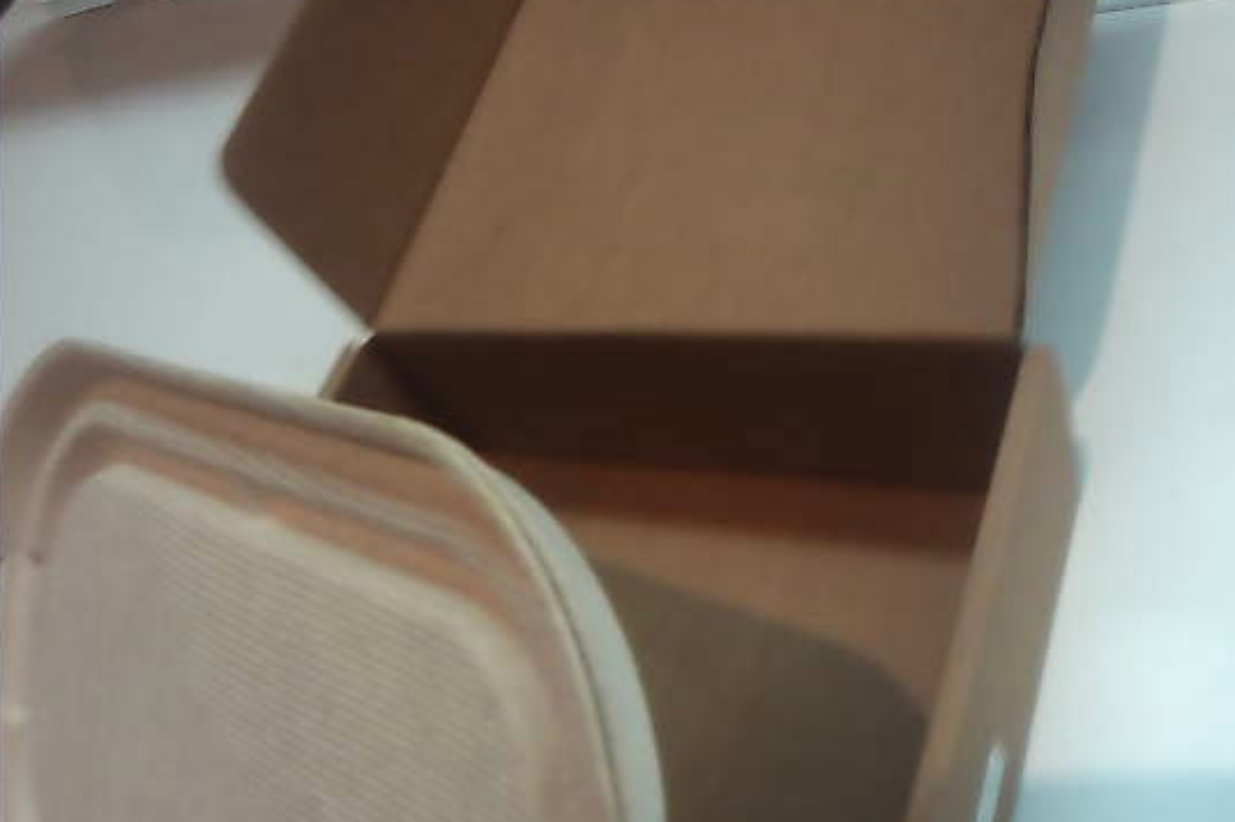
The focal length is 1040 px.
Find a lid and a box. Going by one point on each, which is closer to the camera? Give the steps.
Lid: pixel (551, 150), depth ≈ 30.5 cm
Box: pixel (678, 238), depth ≈ 26.9 cm
Comparison: 26.9 < 30.5
Closer: box
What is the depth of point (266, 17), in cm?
60.8
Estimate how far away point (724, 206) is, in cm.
26.7
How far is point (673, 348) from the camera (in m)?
0.26
